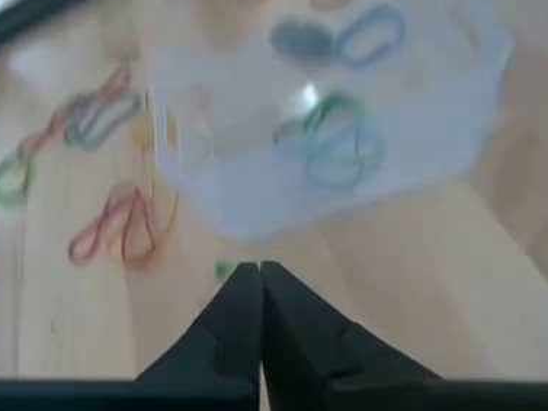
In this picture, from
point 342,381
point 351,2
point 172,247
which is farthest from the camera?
point 351,2

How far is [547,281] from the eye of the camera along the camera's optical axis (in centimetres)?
25.8

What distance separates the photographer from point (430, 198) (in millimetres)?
303

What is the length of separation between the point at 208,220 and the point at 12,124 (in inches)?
12.37

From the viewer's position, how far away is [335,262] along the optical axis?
296 millimetres

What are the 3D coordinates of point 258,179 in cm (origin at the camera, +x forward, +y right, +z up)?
(28.9, -1.1, 1.6)

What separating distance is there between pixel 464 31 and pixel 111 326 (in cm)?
33.7

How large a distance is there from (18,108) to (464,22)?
46.4 centimetres

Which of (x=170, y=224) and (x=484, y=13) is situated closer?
(x=170, y=224)

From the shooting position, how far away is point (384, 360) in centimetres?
6.6

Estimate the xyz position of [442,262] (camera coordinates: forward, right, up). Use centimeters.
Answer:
(27.8, 9.3, -3.2)

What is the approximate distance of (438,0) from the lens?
407 millimetres

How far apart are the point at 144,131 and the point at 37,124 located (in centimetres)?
15.4

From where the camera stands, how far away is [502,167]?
30.2 centimetres

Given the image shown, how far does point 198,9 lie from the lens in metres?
0.52

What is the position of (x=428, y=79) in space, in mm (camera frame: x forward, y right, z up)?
(360, 109, 91)

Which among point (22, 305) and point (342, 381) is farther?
point (22, 305)

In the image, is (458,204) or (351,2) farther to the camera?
(351,2)

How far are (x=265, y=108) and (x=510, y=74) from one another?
17.4 centimetres

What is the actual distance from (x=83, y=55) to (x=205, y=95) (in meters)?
0.21

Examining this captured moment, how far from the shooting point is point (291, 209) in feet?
1.07

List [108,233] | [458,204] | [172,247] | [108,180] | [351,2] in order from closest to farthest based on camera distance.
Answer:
[458,204] < [172,247] < [108,233] < [108,180] < [351,2]

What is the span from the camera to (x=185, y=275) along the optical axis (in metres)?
0.32
